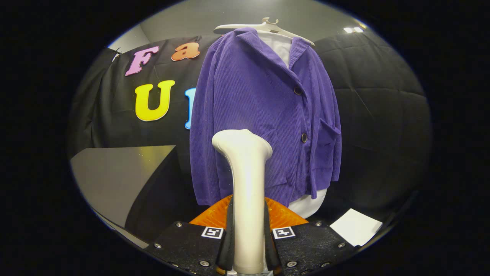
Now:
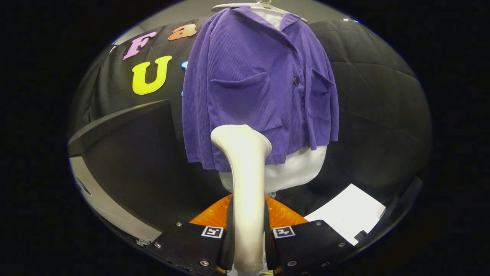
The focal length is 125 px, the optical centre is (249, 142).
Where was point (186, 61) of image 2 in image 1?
[189, 89]
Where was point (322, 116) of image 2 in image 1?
[325, 165]
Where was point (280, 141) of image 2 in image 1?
[284, 195]
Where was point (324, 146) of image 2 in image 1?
[324, 189]
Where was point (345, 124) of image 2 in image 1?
[347, 156]
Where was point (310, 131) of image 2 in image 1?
[312, 181]
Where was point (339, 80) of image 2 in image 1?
[342, 110]
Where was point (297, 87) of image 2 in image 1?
[304, 144]
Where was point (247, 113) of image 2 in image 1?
hidden
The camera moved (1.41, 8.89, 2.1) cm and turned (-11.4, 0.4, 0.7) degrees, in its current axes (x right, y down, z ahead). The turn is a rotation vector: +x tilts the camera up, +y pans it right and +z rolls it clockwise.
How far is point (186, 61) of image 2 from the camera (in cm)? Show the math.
Same point in image 1: (189, 89)
Lens distortion: too large to triangulate
Depth ≈ 57.4 cm
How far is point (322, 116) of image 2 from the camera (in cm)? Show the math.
Same point in image 1: (325, 165)
Lens distortion: too large to triangulate
Depth ≈ 29.8 cm
